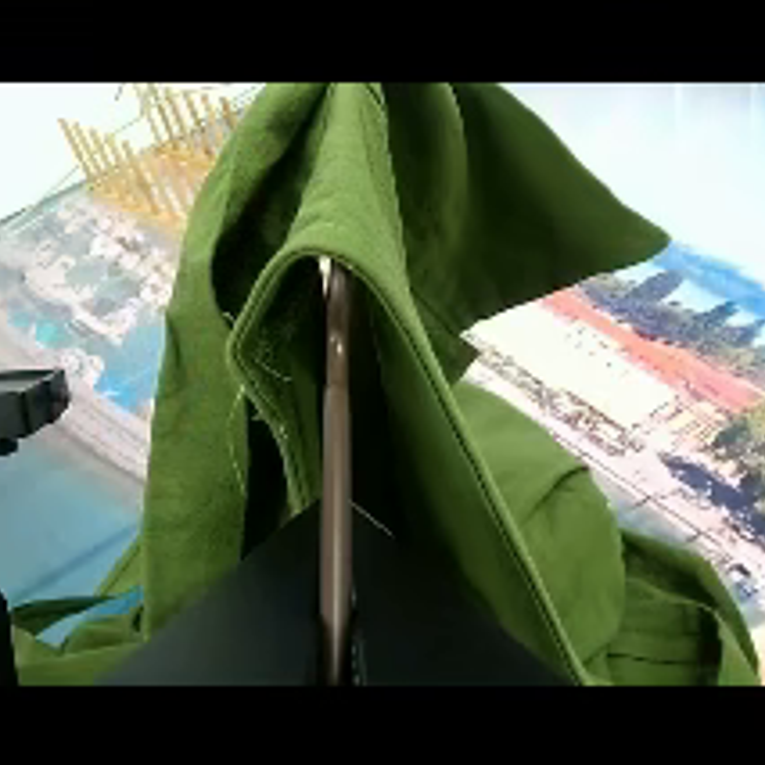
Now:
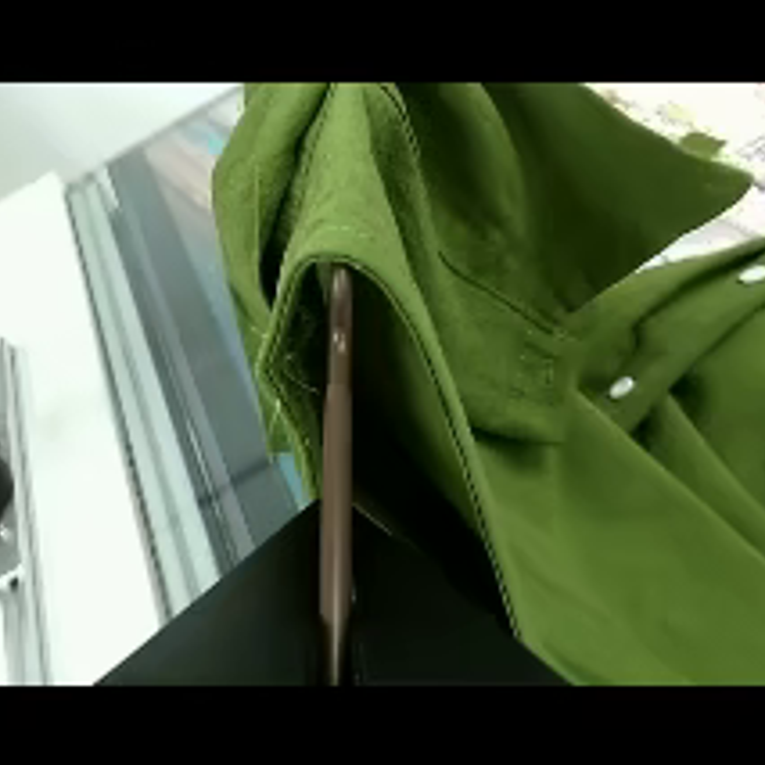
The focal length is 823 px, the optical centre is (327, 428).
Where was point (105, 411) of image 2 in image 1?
out of view
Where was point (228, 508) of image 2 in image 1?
out of view
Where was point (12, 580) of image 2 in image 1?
out of view
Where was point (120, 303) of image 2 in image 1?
out of view
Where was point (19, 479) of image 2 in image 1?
out of view
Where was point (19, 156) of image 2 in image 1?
out of view
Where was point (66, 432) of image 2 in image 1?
out of view
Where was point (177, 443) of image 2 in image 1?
out of view
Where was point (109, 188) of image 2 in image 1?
out of view
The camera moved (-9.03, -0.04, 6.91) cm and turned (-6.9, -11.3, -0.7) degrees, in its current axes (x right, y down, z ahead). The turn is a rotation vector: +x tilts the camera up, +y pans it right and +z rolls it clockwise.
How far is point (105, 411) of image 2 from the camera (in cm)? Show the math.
Same point in image 1: out of view, so can't triangulate
Depth ≈ 69.2 cm
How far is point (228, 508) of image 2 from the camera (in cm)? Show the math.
Same point in image 1: out of view, so can't triangulate
Depth ≈ 56.1 cm
